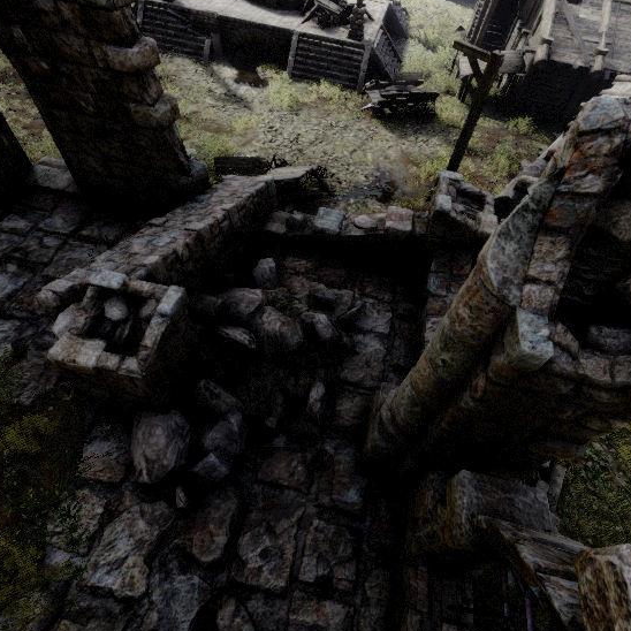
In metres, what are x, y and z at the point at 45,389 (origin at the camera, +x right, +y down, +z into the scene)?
(-4.61, 1.28, 6.57)

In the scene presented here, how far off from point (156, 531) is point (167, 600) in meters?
0.88

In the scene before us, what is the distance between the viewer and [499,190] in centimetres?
1462

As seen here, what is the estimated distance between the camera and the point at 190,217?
7.89m

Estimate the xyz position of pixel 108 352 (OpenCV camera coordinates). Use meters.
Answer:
(-2.74, 0.51, 5.08)

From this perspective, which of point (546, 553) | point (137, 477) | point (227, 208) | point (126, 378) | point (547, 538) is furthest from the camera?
point (227, 208)

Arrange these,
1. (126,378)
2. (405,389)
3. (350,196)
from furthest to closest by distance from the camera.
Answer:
(350,196)
(126,378)
(405,389)

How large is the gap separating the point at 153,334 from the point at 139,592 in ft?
11.4

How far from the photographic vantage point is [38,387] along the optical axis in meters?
6.62

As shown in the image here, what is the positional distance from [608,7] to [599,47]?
7.31 feet

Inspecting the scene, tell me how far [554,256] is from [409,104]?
691 inches

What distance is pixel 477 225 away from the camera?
733 centimetres

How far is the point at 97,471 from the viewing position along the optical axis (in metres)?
5.87

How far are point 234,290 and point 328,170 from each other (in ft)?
28.9

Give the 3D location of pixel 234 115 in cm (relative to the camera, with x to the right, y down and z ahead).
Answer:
(-346, -867, 1644)

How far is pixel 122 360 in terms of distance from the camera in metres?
5.01

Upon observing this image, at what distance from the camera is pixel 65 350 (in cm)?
508

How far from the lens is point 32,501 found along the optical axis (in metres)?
5.55

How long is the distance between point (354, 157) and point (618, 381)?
14.5 meters

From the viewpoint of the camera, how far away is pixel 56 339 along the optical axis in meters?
5.61

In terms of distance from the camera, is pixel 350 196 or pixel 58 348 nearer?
pixel 58 348

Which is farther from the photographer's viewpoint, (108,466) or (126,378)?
(108,466)

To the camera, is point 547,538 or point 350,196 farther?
point 350,196
